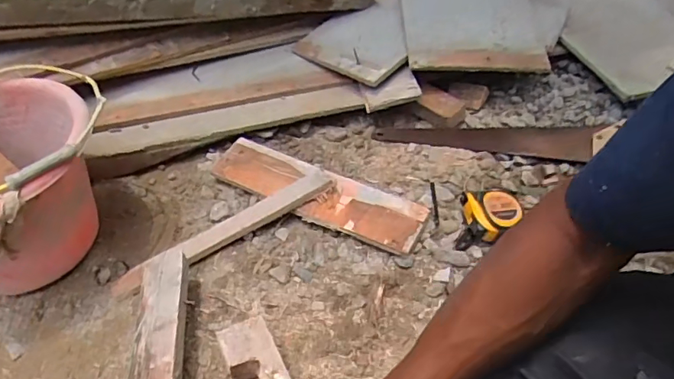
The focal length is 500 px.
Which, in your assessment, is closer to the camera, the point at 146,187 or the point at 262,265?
the point at 262,265

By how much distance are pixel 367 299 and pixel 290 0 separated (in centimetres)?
59.6

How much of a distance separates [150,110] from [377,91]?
400 millimetres

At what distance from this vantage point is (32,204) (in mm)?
544

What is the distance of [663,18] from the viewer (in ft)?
3.437

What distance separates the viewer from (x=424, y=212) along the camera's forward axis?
755mm

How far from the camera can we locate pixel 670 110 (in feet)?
0.957

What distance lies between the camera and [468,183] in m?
0.832

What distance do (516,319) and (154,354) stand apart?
0.388 meters

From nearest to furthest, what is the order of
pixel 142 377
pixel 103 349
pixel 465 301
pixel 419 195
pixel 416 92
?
pixel 465 301, pixel 142 377, pixel 103 349, pixel 419 195, pixel 416 92

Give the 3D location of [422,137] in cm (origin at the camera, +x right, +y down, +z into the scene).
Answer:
(15.3, -9.3, 90.4)

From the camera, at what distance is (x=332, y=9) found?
1.033 metres

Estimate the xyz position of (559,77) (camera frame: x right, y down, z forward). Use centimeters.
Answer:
(43.5, -21.9, 100.3)

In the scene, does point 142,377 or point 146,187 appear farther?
point 146,187

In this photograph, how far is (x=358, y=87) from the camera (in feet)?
3.026

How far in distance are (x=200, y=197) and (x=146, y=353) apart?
0.308 m

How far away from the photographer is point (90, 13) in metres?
0.788

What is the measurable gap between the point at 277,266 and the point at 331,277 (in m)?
0.077

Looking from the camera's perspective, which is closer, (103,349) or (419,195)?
(103,349)

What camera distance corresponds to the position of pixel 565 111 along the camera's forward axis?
936mm

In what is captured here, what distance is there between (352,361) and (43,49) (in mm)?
688

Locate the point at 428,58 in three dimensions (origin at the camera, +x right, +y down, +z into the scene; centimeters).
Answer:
(16.6, -23.8, 92.4)

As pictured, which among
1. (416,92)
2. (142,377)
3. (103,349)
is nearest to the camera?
(142,377)
